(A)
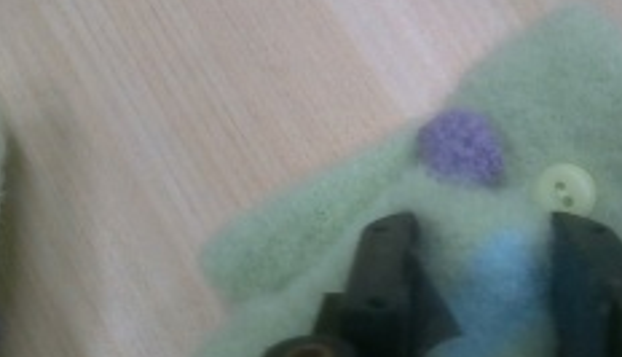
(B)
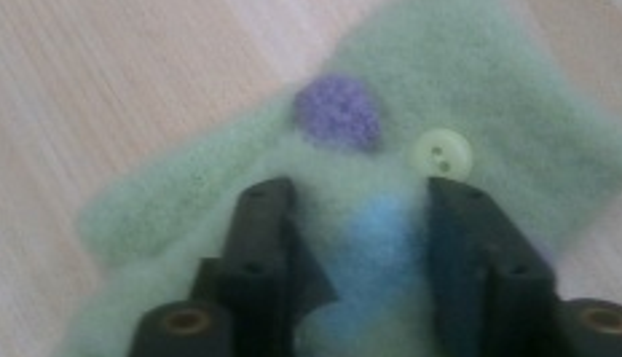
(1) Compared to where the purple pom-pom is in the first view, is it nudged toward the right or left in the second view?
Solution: Left.
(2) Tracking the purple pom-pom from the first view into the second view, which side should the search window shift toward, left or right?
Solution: Left.
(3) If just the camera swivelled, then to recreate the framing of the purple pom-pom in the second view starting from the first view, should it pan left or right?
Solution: Right.
